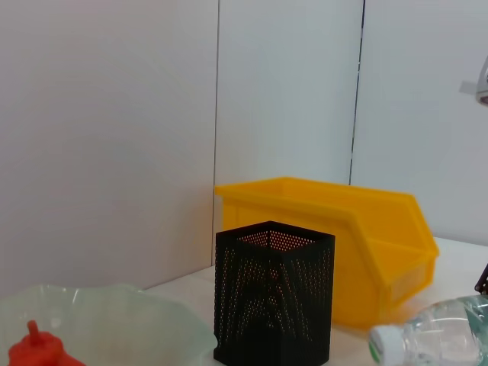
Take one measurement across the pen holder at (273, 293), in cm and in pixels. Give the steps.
Real size: about 9.5 cm
Edge pixels: (215, 292), (332, 295)
Apparent size = sqrt((332 - 215)^2 + (295 - 292)^2) = 117 px
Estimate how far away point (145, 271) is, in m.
0.532
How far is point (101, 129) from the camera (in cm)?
46.3
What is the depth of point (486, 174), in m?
0.769
